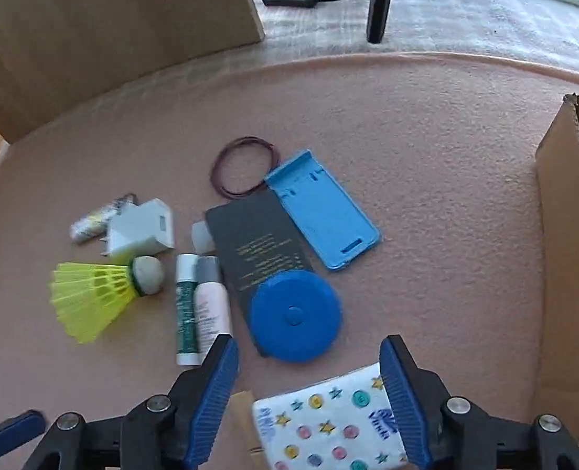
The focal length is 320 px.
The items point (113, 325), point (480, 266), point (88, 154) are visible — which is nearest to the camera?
point (480, 266)

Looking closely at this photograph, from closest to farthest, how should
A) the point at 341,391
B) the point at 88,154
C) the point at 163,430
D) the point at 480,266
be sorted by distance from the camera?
the point at 163,430 < the point at 341,391 < the point at 480,266 < the point at 88,154

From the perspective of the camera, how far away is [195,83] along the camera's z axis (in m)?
0.287

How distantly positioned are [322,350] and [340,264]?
0.159 ft

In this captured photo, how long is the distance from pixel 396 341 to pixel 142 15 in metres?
0.366

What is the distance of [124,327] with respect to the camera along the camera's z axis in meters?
0.210

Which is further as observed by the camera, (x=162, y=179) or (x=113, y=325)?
(x=162, y=179)

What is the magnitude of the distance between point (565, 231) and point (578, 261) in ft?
0.079

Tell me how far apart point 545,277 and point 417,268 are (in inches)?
3.19

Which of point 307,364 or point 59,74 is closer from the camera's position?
point 307,364

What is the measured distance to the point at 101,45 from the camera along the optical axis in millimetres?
286

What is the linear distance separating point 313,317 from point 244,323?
0.047 m

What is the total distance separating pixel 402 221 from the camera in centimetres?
18.1

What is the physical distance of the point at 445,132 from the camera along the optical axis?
0.637 ft

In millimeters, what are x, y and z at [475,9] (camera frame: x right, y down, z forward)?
(191, -247, 240)

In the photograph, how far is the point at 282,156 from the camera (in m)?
0.221

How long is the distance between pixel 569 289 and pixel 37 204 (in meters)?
0.494

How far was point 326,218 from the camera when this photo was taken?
190mm

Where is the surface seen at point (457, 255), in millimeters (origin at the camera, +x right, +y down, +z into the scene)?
(94, 11, 166)

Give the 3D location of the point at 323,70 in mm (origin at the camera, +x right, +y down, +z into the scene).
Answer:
(26, -137, 243)

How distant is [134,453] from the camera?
0.053 m

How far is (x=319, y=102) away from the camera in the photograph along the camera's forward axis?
231mm

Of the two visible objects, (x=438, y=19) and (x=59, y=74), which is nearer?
(x=438, y=19)
